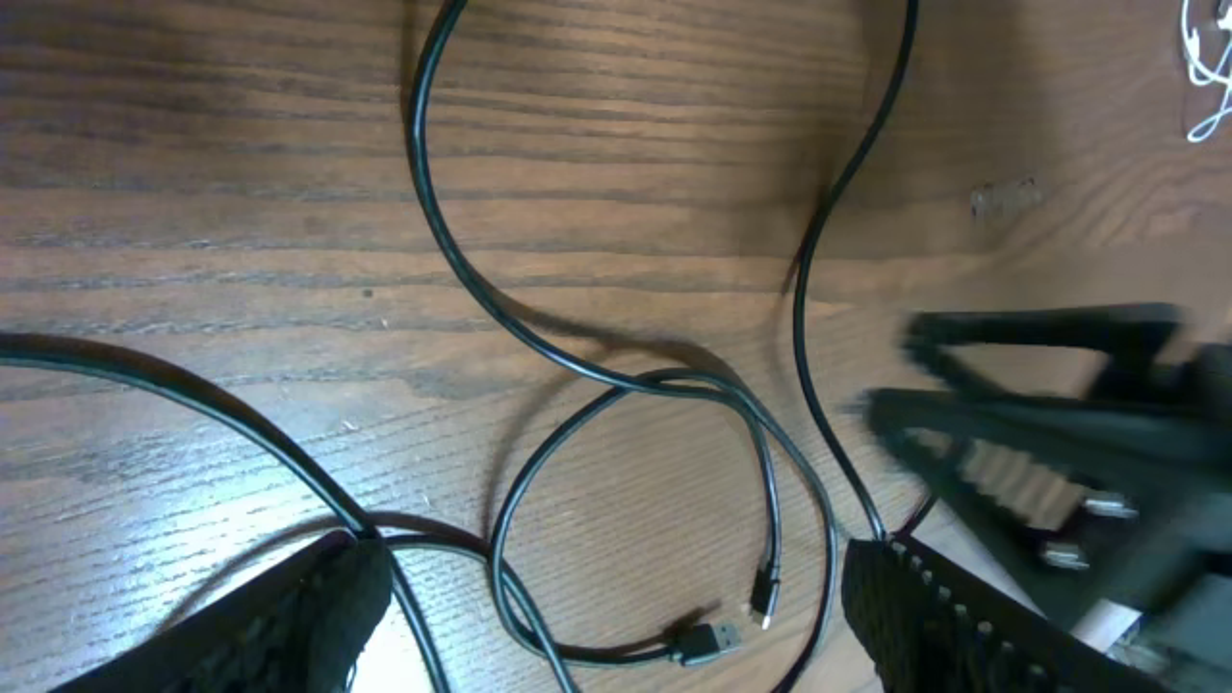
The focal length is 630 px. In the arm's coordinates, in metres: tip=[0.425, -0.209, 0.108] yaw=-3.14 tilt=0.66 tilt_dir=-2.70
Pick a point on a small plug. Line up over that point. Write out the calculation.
Small plug: at (703, 641)
Spot straight below the gripper: (397, 397)
Error right in the image ≈ 0.126 m
Error up in the image ≈ -0.131 m
Image right, in the arm's axes = (cos(yaw), sin(yaw)) = (cos(-3.14), sin(-3.14)) = (-1.000, -0.002)
Image up, in the arm's axes = (-sin(yaw), cos(yaw)) = (0.002, -1.000)
Move = error right × image right + error up × image up = 0.126 × (-1.000, -0.002) + (-0.131) × (0.002, -1.000) = (-0.126, 0.131) m
New position = tip + move = (0.425, -0.209) + (-0.126, 0.131) = (0.299, -0.078) m
Length of the move = √((-0.126)² + 0.131²) = 0.182 m
Lined up to begin with (within 0.02 m)? 0.182 ≥ 0.02, so no
